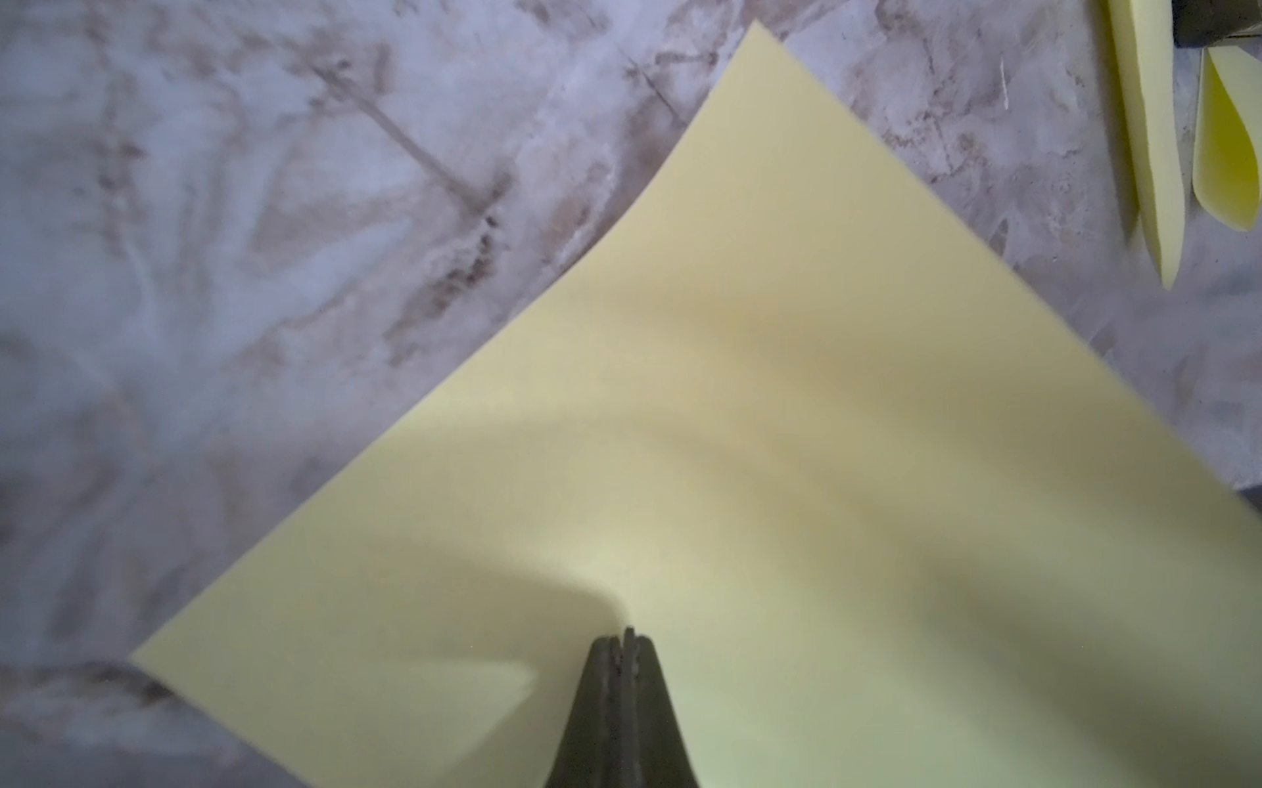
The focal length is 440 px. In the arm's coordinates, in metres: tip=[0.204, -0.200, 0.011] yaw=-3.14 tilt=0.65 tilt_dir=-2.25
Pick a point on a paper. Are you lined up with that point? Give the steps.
Paper: at (1145, 91)
Where the gripper would land if it went straight down: (619, 647)
Gap right in the picture ≈ 0.242 m
Gap up in the picture ≈ 0.180 m
Picture right, in the arm's axes = (cos(yaw), sin(yaw)) = (cos(-3.14), sin(-3.14)) = (-1.000, -0.002)
Picture up, in the arm's axes = (-sin(yaw), cos(yaw)) = (0.002, -1.000)
Move = gap right * picture right + gap up * picture up = 0.242 * (-1.000, -0.002) + 0.180 * (0.002, -1.000) = (-0.242, -0.180) m
Target = tip + move = (0.204, -0.200) + (-0.242, -0.180) = (-0.038, -0.380) m
Length of the move = sqrt((-0.242)^2 + (-0.180)^2) = 0.302 m
Lined up (within 0.02 m)? 0.302 >= 0.02, so no
